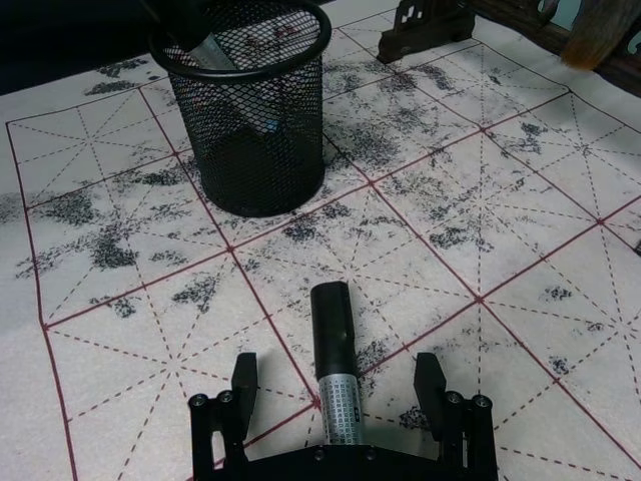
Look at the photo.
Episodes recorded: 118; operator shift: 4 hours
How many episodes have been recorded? 118 episodes have been recorded.
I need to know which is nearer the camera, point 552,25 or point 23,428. Point 23,428.
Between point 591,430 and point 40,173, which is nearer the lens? Point 591,430.
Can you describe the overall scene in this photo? A black robot gripper reaches over a pale sheet printed with red grid lines and dashed guide lines, dotted with dark speckles. A marker with a black cap lies near the gripper's fingers, and a black mesh holder stands behind it. Part of a dark wooden stand is visible at the top right.
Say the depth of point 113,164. 27.2 centimeters.
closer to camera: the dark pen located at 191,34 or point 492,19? The dark pen located at 191,34.
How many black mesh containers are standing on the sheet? There is one black mesh container.
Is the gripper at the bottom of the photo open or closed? The gripper is open, with a gap between its two black fingers.
